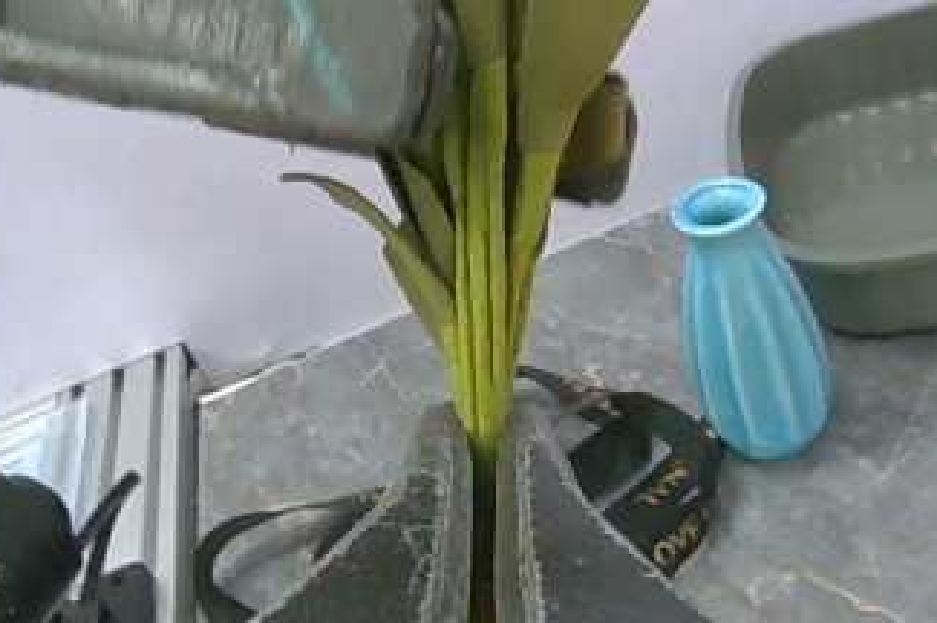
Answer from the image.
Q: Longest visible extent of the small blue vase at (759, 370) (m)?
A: I'd say 0.124 m.
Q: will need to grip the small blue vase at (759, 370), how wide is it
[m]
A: I'd put it at 0.052 m.
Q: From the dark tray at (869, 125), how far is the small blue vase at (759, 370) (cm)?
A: roughly 29.2 cm
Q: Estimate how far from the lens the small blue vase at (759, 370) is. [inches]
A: 18.4 in or so.
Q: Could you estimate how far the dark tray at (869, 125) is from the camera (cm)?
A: Maybe 69.8 cm.
